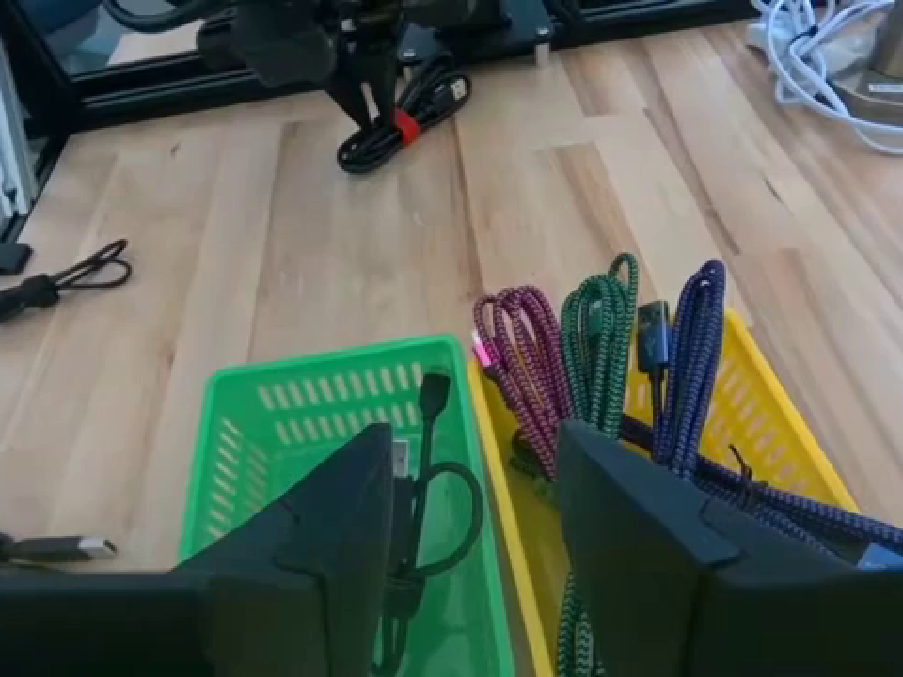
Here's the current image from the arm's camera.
Against the yellow basket located at 755,422, is the green basket located at 286,407 positioned right or left in this shot? left
Will moving the gripper forward by 300 mm overshoot the green basket located at 286,407 at the fingertips? Return a boolean. True
